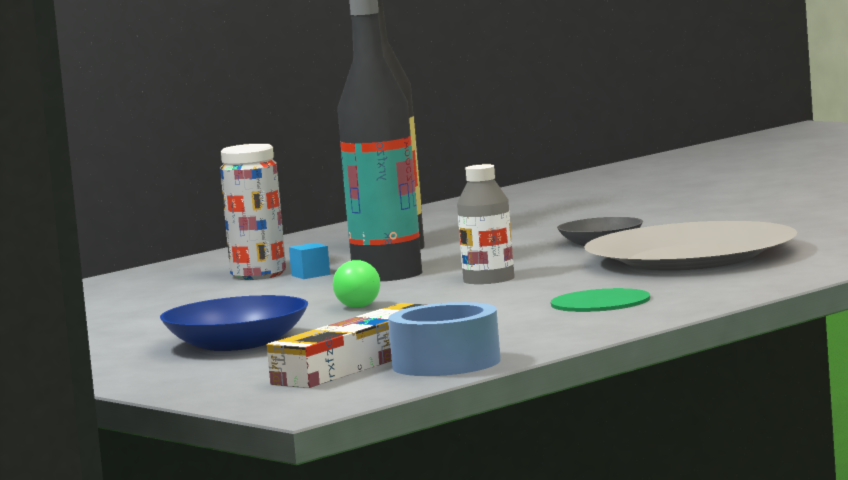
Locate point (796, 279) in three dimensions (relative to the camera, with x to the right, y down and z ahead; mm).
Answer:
(375, 40, 3136)

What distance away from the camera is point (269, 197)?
3.39m

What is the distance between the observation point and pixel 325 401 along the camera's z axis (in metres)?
2.75

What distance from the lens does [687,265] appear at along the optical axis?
10.593 ft

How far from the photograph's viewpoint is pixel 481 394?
278.3 cm

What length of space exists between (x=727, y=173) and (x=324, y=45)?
21.45 inches

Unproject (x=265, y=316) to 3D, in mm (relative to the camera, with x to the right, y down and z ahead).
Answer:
(-158, 76, 3094)

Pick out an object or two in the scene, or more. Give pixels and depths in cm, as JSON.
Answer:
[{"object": "ball", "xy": [356, 284], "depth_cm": 315.7}, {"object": "bowl", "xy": [596, 228], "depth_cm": 348.3}]

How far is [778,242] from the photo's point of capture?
326.9cm

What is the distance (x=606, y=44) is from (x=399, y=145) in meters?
0.79

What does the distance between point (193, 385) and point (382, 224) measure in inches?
19.75

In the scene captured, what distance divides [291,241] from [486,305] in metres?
0.80

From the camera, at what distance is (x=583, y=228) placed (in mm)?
3481

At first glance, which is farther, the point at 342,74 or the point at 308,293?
the point at 342,74

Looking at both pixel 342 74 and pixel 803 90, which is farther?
pixel 803 90

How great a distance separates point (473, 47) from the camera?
3.88 metres

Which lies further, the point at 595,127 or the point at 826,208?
the point at 595,127

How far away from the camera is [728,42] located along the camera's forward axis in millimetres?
4188
